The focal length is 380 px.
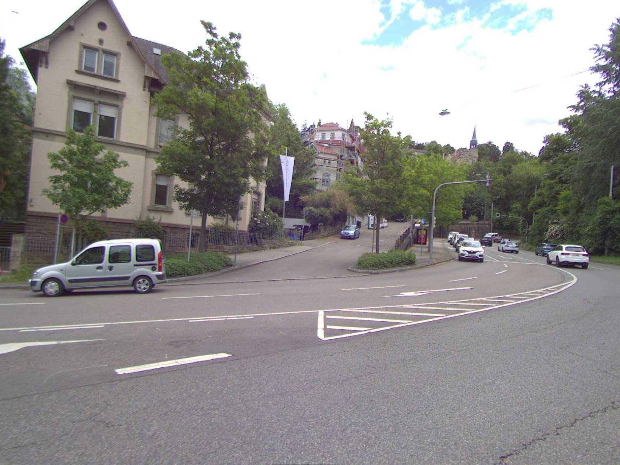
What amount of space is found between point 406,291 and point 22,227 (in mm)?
21249

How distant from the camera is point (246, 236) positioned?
29332 millimetres

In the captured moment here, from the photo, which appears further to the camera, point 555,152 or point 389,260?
point 555,152

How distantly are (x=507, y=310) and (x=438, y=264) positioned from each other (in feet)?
52.1

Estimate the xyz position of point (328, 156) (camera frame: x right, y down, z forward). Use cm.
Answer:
(287, -1131, 5919)

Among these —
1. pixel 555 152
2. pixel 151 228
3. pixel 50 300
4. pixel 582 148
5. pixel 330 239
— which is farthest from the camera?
pixel 555 152

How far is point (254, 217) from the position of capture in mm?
29542

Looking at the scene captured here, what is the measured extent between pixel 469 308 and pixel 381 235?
35429mm

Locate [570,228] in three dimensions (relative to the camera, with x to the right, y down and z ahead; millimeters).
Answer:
(32660, -555, 48515)

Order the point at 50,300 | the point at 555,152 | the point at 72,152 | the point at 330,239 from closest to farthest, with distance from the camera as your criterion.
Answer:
1. the point at 50,300
2. the point at 72,152
3. the point at 330,239
4. the point at 555,152

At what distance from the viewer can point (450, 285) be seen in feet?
44.8

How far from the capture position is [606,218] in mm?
36889

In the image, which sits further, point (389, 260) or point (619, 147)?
point (619, 147)

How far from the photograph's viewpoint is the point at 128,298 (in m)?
10.3

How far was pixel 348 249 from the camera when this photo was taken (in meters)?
30.2

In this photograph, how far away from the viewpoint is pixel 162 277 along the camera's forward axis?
41.5 ft

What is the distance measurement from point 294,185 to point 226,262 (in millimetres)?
28395

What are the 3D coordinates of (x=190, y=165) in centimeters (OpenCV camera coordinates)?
(-569, -307, 1809)

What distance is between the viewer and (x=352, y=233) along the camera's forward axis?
42.1 m

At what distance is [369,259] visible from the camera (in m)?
21.5

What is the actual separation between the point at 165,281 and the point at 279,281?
13.9 ft

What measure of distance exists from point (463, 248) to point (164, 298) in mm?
25848

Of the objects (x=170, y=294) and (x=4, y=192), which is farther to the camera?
(x=4, y=192)
